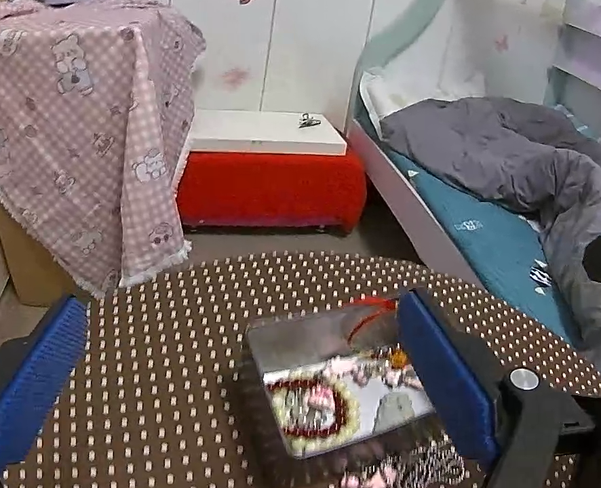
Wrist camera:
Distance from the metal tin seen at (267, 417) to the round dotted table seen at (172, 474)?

about 7.8 centimeters

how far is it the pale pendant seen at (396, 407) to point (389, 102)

about 141.0 centimeters

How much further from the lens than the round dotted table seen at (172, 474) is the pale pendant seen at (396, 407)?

about 6.8 centimeters

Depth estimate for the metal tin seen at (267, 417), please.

about 21.9 centimeters

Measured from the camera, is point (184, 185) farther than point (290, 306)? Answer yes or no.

yes

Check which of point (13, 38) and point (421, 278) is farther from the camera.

point (13, 38)

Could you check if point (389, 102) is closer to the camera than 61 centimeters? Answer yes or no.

no

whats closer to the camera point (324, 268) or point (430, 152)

point (324, 268)

